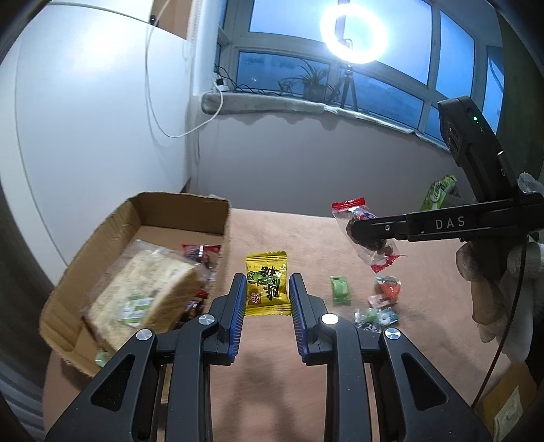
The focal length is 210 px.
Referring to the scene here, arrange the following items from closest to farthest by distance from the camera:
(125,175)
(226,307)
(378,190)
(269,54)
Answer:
(226,307), (125,175), (378,190), (269,54)

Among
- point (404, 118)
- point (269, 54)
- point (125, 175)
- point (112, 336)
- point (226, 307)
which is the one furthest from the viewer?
point (404, 118)

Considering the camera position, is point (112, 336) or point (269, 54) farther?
point (269, 54)

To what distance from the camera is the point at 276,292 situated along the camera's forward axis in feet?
0.386

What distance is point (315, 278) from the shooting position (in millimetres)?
272

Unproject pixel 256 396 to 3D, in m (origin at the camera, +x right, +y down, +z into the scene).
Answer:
(-0.010, 0.156, 0.143)

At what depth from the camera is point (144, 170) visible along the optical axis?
40.6 centimetres

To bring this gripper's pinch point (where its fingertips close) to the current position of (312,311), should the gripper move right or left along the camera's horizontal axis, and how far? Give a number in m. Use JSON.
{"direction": "right", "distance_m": 0.020}

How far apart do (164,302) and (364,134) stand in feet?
2.636

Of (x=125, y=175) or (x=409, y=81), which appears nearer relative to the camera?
(x=125, y=175)

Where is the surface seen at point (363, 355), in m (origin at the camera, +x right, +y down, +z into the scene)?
(0.037, 0.050, 0.063)

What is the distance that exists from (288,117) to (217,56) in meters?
0.855

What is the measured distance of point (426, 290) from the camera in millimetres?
262

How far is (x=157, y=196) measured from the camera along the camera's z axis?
286mm

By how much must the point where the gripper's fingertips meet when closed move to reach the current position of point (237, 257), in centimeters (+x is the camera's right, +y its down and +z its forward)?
(-4.2, 1.0, 15.9)

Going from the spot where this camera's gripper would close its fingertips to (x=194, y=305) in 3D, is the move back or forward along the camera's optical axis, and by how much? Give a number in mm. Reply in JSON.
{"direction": "forward", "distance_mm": 42}

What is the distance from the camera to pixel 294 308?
9.3 centimetres

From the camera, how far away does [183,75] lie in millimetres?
482

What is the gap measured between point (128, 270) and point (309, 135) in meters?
0.696

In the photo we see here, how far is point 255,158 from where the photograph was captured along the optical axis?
73.8 centimetres

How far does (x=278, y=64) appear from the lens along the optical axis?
3.582 ft

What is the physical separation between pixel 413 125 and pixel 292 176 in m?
1.423

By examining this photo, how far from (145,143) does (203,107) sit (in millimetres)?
307

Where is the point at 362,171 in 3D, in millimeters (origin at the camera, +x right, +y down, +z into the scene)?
(381, -218, 762)

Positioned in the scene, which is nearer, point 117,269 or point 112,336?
point 112,336

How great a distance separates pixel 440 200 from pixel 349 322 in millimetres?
1042

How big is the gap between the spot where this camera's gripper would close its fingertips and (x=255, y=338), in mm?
106
